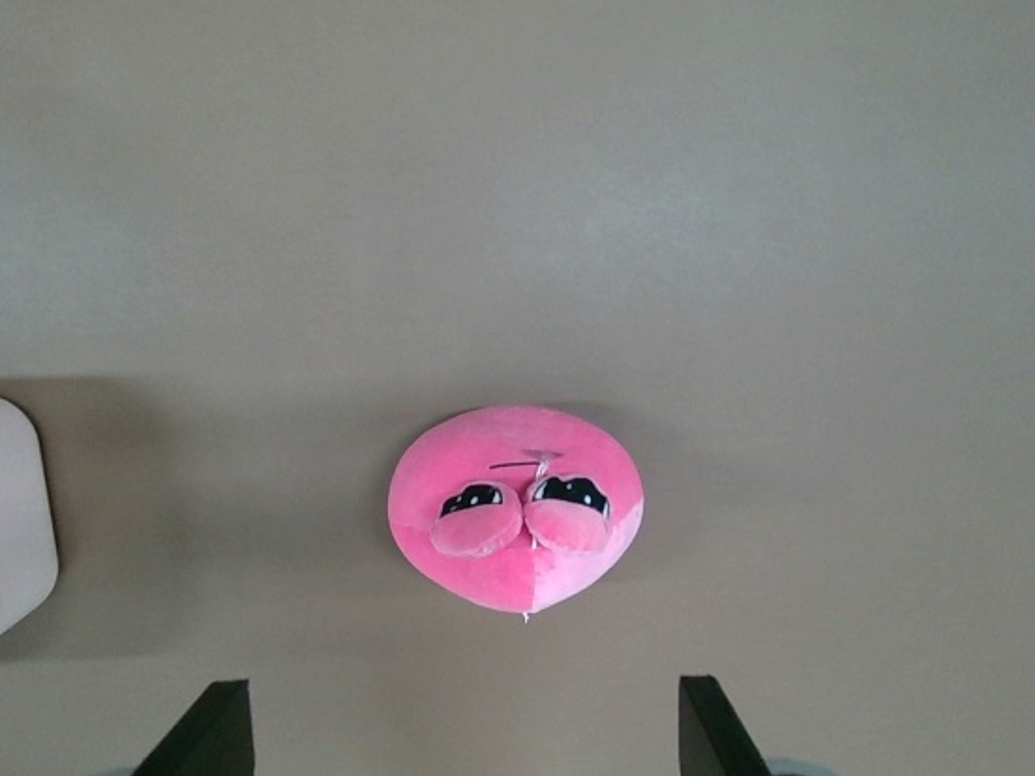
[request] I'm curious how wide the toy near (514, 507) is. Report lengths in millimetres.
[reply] 176 millimetres wide.
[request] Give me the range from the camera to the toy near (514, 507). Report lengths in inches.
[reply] I'd say 17.3 inches.
